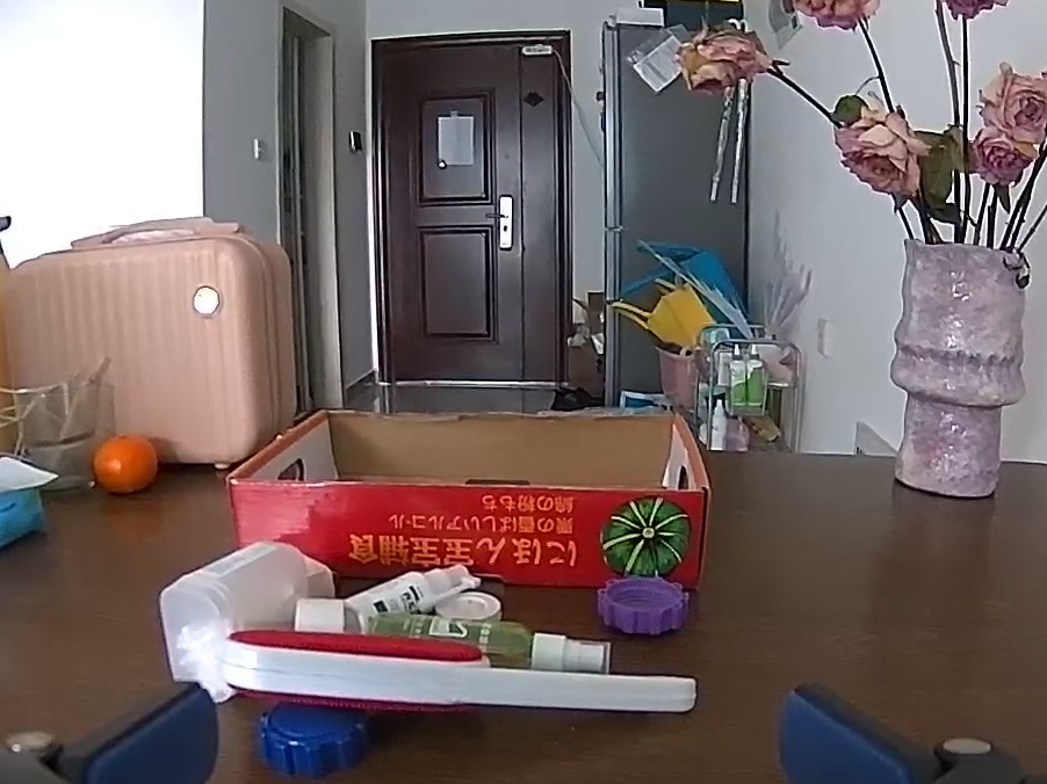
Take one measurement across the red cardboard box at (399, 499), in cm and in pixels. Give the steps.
Actual size: about 32.4 cm
Endpoints: (230, 499), (707, 499)
Size in the image = 707 - 230 = 477 px
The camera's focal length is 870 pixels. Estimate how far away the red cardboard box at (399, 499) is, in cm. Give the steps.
Distance = focal length * actual size / size in the image = 870 * 32.4 / 477 = 59.1 cm
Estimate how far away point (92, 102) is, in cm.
277.8
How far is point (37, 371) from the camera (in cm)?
82.6
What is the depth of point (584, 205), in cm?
484.7
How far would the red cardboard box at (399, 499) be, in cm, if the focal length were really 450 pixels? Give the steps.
Distance = focal length * actual size / size in the image = 450 * 32.4 / 477 = 30.6 cm
